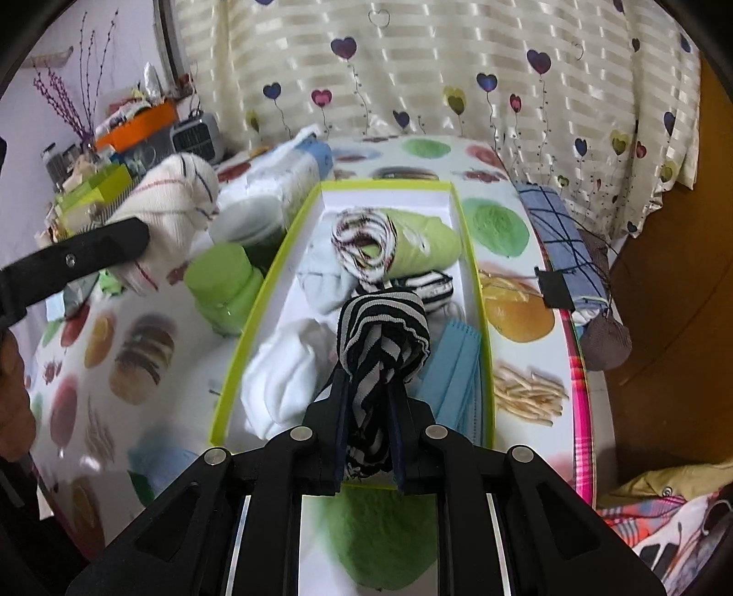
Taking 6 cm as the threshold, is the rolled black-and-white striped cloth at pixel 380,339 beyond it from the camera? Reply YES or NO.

YES

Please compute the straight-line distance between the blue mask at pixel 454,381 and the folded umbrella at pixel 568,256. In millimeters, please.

544

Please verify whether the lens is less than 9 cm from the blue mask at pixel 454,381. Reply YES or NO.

NO

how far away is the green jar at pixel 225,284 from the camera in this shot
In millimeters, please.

171

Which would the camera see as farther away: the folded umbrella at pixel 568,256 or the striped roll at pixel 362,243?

folded umbrella

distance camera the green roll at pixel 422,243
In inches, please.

7.1

